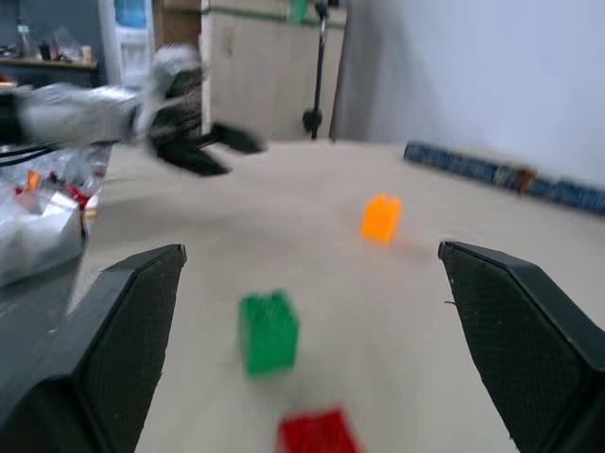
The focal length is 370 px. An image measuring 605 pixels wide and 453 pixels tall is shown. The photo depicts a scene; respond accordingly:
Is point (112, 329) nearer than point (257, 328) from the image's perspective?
Yes

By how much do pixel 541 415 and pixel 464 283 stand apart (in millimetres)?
33

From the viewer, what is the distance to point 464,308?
0.091 m

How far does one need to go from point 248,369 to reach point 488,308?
7.13 inches

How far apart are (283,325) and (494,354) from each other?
0.514 ft

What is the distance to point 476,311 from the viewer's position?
0.085m

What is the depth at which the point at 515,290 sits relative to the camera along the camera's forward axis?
71 millimetres

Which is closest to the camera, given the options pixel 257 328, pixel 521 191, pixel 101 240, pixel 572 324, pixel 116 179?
pixel 572 324

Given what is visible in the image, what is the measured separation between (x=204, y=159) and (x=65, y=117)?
0.144m

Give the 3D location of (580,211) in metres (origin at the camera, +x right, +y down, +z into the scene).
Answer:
(0.438, -0.018, 0.570)

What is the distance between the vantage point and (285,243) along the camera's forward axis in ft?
1.230

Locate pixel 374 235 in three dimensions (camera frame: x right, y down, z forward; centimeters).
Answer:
(8.3, 1.2, 40.0)

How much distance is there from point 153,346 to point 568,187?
0.688 meters

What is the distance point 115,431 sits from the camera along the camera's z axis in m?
0.062

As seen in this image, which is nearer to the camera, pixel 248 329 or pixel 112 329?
pixel 112 329

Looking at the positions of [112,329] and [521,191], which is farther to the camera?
[521,191]

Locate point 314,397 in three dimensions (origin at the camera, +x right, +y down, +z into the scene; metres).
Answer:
(0.010, 0.103, 0.218)

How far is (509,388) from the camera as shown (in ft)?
0.238

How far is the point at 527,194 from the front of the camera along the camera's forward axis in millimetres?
604

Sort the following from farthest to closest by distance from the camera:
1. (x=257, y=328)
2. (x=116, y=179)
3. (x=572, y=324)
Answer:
(x=116, y=179)
(x=257, y=328)
(x=572, y=324)

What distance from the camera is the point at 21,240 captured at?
1.166 metres

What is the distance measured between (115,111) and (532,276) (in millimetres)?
413

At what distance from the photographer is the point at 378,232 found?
39.7cm
